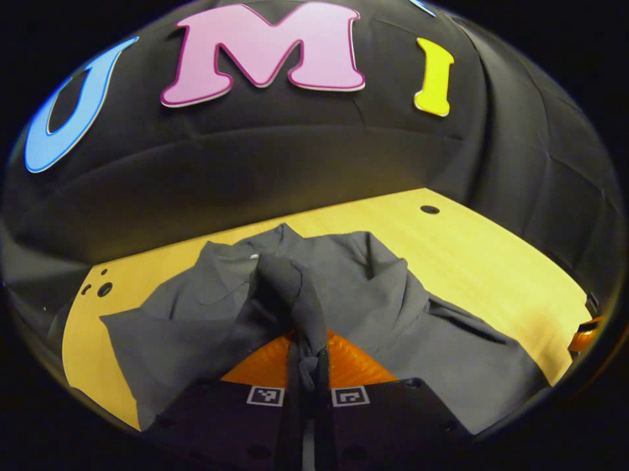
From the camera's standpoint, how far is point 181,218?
38.5 cm

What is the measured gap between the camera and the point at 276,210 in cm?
46.9

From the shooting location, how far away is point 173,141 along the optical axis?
265 millimetres

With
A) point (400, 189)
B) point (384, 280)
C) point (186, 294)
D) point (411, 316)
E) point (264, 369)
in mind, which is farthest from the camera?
point (400, 189)

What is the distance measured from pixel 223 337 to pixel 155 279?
0.239 meters

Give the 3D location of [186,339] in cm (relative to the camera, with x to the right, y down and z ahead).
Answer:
(-15.7, 14.4, 19.1)

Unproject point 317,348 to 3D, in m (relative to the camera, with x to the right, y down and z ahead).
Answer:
(0.002, 0.073, 0.103)

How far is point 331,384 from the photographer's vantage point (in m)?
0.069

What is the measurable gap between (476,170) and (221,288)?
891 millimetres

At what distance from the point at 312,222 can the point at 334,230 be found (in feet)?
0.197

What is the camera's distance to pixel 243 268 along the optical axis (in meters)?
0.322

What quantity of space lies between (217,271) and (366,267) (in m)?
0.240

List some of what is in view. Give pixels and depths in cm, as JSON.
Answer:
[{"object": "wooden counter", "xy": [481, 261], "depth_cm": 29.9}, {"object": "grey garment", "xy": [206, 314], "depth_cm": 24.4}]

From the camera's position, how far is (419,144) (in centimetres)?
46.3

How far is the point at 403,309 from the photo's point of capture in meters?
0.204

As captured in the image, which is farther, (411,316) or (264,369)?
(411,316)

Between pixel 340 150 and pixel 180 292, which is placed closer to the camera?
pixel 180 292

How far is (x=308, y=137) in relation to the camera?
0.363 metres
